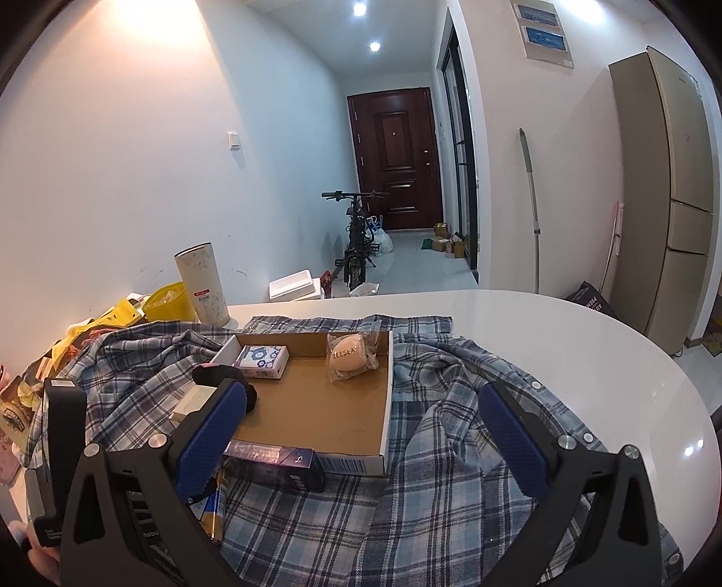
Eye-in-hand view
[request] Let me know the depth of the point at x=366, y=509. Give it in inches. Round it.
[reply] 7 inches
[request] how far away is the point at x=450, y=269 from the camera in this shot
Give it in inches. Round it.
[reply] 102 inches
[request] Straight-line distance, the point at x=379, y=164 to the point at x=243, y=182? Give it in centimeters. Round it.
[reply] 295 centimeters
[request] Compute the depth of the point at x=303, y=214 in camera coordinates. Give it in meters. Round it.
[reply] 2.04 meters
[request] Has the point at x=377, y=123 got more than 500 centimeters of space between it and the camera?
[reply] No
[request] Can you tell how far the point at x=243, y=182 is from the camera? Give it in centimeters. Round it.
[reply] 128 centimeters
